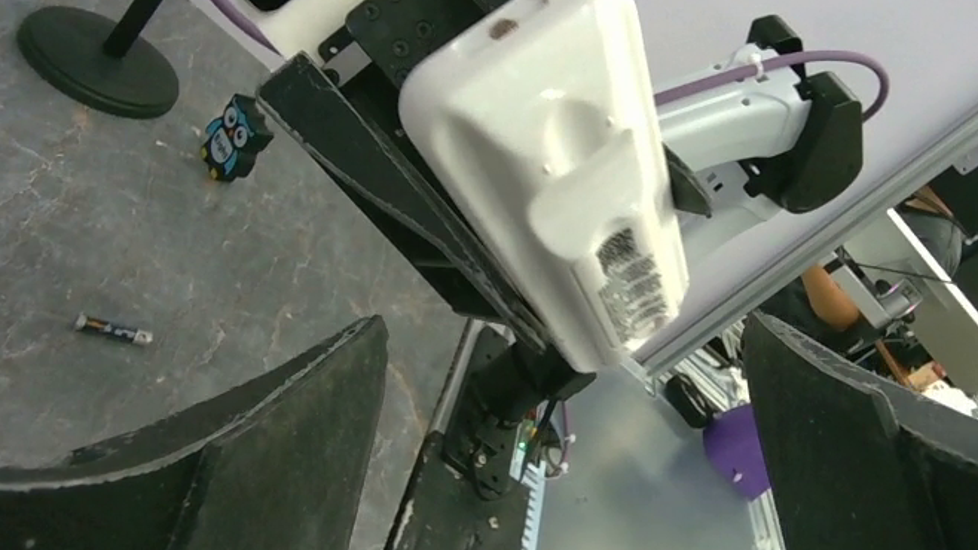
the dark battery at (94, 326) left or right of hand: Left
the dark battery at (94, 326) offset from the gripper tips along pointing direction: 13 cm
